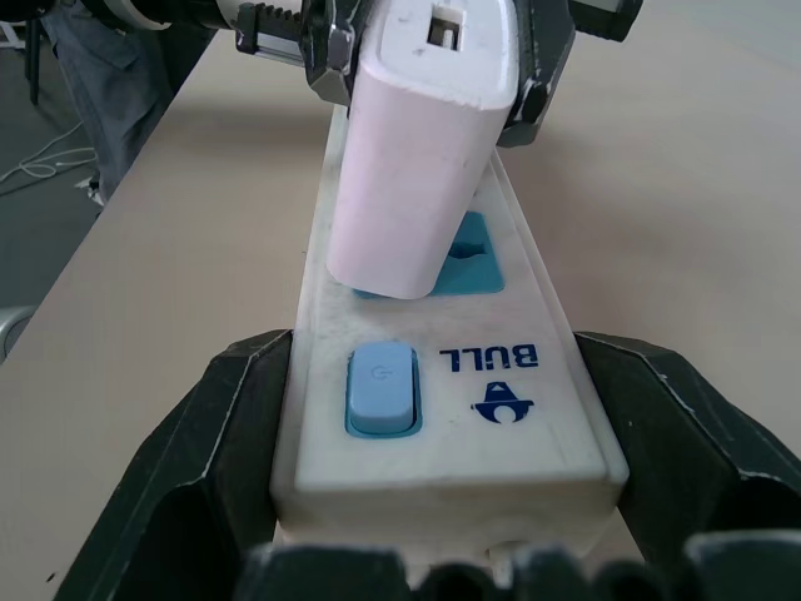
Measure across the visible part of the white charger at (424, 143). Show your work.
True size ≈ 2.3 cm
Edge pixels: (348, 130), (490, 155)
Apparent size = √((490 − 348)² + (155 − 130)²) = 144 px
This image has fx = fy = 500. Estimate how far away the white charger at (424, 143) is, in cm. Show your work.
Depth = focal length × true size / apparent size = 500 × 2.3 / 144 = 8.0 cm
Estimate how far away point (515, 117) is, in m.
0.08
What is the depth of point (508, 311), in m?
0.10
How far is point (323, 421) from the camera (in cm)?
8.2
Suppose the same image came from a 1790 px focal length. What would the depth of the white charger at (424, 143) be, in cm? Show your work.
Depth = focal length × true size / apparent size = 1790 × 2.3 / 144 = 28.6 cm
